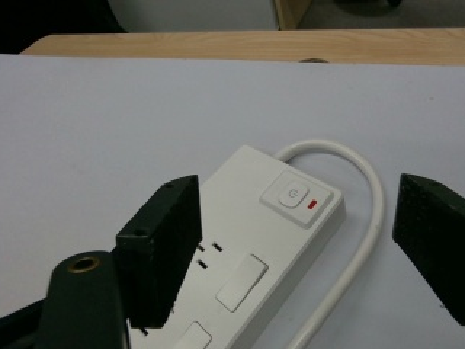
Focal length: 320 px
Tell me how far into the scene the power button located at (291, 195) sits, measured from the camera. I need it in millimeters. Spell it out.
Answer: one hundred ninety millimetres
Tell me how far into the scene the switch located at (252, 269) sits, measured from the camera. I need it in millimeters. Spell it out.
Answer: one hundred sixty-eight millimetres
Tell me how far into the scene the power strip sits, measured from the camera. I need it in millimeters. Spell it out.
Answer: one hundred eighty-nine millimetres
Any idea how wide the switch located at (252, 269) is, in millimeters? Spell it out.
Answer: twelve millimetres
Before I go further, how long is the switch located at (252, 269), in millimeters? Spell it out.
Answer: twenty-eight millimetres
